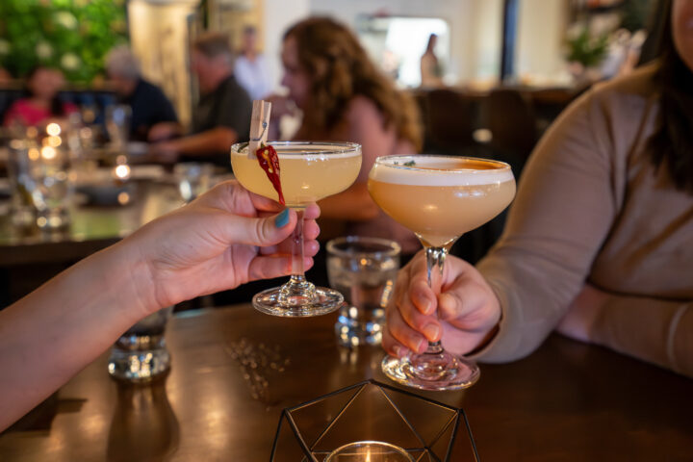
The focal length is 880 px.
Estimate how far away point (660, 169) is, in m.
0.798
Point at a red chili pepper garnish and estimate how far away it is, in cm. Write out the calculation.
Position in the image: (270, 167)
Opposite edges: (263, 144), (284, 204)
Size in the image = √((284 - 263)² + (204 - 144)²) = 64 px
True size ≈ 4.2 cm
Depth = focal length · true size / size in the image = 880 · 4.2 / 64 = 57.8 cm
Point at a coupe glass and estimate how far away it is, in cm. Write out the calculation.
Position in the image: (437, 228)
Opposite edges: (431, 388), (443, 157)
Size in the image = √((443 - 431)² + (388 - 157)²) = 231 px
True size ≈ 16.5 cm
Depth = focal length · true size / size in the image = 880 · 16.5 / 231 = 62.9 cm
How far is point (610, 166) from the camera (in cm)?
82.1
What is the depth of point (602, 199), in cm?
81.3
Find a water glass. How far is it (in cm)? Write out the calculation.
Position in the image: (362, 285)
Opposite edges: (360, 344), (364, 237)
Size in the image = √((364 - 360)² + (344 - 237)²) = 107 px
True size ≈ 9.3 cm
Depth = focal length · true size / size in the image = 880 · 9.3 / 107 = 76.5 cm
